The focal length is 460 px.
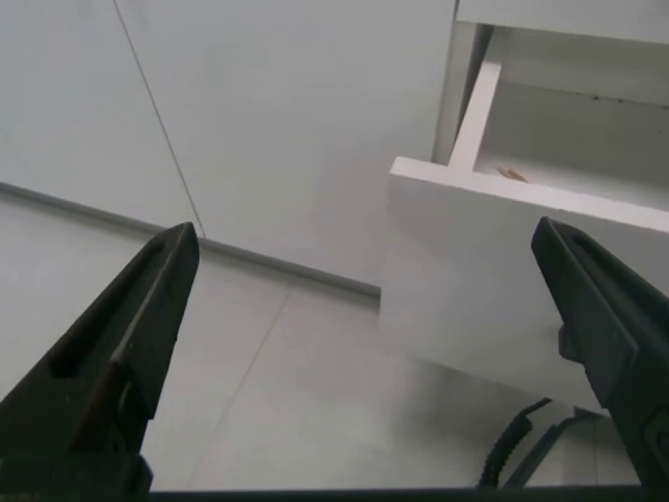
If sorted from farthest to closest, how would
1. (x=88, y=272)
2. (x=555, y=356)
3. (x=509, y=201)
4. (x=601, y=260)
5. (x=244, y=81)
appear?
(x=88, y=272) > (x=244, y=81) > (x=555, y=356) > (x=509, y=201) > (x=601, y=260)

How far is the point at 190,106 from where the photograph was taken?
23.36 inches

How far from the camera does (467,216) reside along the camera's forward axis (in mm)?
265

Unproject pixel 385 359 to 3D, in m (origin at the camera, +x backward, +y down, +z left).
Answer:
(-0.764, 0.181, -0.084)

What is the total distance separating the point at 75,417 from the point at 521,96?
2.250 ft

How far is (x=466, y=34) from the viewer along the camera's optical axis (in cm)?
42.1

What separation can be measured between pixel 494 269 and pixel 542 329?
6.9cm

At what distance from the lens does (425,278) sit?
32.2 centimetres

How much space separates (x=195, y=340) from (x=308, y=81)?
49.7 cm

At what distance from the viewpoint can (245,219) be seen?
2.394 ft

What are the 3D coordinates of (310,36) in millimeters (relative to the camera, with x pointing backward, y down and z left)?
(-470, -220, 25)

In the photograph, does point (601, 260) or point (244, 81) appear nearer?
point (601, 260)

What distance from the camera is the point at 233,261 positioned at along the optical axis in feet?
2.950

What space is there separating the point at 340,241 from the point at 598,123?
1.251 ft

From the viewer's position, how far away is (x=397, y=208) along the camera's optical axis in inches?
11.05

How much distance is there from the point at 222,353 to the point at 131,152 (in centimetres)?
35.6

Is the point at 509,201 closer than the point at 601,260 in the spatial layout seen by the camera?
No

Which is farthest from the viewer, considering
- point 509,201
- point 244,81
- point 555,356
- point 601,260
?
point 244,81

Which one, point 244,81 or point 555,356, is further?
point 244,81

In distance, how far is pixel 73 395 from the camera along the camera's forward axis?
74 mm

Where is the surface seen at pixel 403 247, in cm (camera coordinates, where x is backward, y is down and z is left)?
(-30.6, -0.2, -4.6)

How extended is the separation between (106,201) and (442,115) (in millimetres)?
624

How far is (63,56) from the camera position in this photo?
23.58 inches
